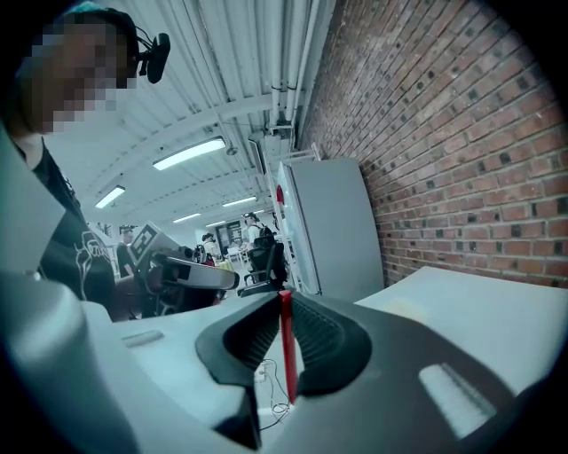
> need distance point (196, 117) to point (359, 202)
Give it in cm. Leave out the unit.
214.7
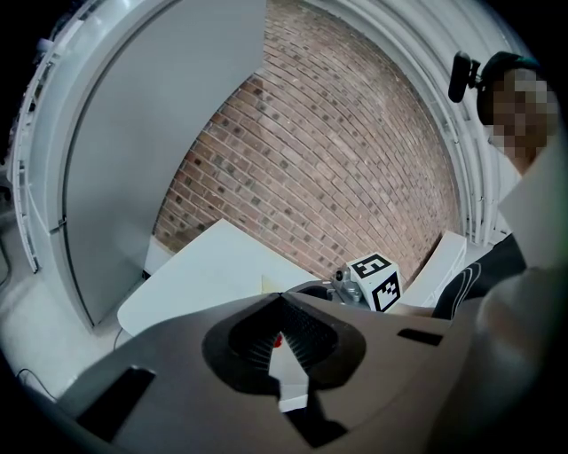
> need distance point (202, 165) to point (224, 285)
Give it in cm. Leave out the unit.
58.1
